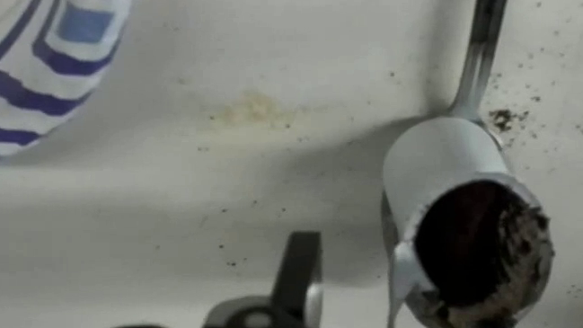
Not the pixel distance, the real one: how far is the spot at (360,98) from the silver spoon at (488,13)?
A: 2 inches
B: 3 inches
A
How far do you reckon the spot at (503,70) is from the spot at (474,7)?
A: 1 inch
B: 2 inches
A
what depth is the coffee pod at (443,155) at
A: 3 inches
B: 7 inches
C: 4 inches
B
